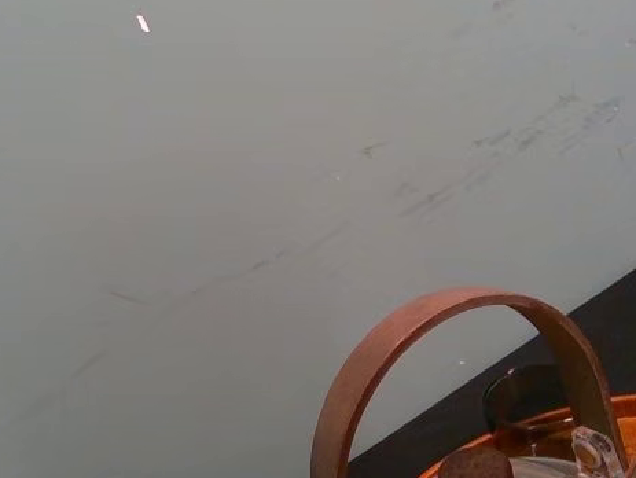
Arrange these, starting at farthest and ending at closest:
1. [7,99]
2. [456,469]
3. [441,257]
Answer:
[441,257] > [7,99] > [456,469]

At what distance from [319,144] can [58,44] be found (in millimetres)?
178

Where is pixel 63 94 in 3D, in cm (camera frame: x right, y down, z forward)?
(-15.6, -8.9, 33.1)

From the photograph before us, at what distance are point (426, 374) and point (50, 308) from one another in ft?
0.916

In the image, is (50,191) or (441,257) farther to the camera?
(441,257)

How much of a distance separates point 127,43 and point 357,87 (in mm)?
159

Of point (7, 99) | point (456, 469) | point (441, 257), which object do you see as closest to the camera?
point (456, 469)

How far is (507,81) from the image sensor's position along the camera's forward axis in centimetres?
44.4

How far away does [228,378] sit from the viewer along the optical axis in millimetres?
382

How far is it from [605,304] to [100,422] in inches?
16.26

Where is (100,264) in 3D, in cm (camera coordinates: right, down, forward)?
(-14.1, 1.7, 34.7)

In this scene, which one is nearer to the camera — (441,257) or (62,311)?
(62,311)

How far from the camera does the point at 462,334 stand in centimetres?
43.8

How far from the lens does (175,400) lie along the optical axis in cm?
37.0

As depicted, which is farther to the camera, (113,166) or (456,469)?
(113,166)

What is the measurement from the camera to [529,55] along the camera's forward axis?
449mm

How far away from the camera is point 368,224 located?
1.349 feet

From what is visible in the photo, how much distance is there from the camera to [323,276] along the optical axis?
0.401m

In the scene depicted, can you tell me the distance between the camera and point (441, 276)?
1.445 ft

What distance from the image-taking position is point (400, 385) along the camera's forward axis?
42.0 cm

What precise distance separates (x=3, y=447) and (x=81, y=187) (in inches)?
6.91

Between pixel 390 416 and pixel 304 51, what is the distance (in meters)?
0.277

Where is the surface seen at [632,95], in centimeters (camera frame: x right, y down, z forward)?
(27.3, -12.4, 49.3)
